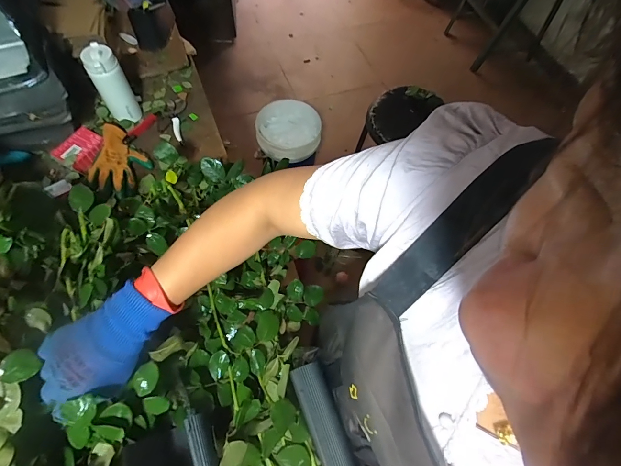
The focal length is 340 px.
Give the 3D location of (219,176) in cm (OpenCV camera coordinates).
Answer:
(-18.2, -11.3, 67.0)

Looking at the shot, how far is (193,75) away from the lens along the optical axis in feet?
3.30

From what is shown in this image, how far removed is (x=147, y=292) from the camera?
397mm

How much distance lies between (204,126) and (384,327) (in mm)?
833

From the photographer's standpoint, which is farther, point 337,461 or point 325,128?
point 325,128

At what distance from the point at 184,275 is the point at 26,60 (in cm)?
62.2

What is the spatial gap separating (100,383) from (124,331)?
0.06 metres

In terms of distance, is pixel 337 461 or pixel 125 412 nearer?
pixel 125 412

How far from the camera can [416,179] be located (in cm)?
24.1

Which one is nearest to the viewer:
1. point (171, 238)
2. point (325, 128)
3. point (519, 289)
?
point (519, 289)

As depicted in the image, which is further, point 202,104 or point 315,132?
point 315,132

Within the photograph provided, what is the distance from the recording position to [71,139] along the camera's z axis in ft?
2.71

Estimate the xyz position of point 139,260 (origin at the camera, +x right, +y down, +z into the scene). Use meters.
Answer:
(-0.332, 0.054, 0.655)

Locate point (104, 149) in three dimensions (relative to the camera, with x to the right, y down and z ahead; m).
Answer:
(-0.504, -0.204, 0.821)

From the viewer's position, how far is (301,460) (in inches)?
20.69

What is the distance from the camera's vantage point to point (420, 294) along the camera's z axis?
0.26 m

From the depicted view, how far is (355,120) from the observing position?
81.48 inches

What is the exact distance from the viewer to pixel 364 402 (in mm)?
322

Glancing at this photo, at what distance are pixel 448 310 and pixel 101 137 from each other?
910 mm

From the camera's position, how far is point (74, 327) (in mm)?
386

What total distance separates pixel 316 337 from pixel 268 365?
0.486 feet

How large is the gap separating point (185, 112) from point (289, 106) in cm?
77.1

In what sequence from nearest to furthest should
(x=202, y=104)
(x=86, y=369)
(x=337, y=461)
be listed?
(x=86, y=369)
(x=337, y=461)
(x=202, y=104)
